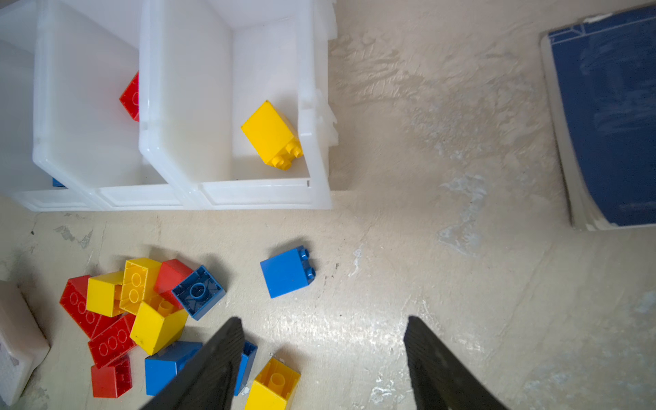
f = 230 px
- Is the red lego at [112, 378] closest to the left or right edge of the photo?
- Left
- If the image gets a direction arrow showing which way the yellow lego at [270, 131] must move to reach the gripper, does it point left or right?
- Right
- On the horizontal interval spanning the centers of the red lego at [112, 378] and the yellow lego at [270, 131], which end, right or left, is the red lego at [112, 378] at?
- Left
- Suppose the picture is drawn on a screen starting at its top row. Which shows up first, the stray blue brick at [199, 292] or the yellow lego at [270, 131]?
- The yellow lego
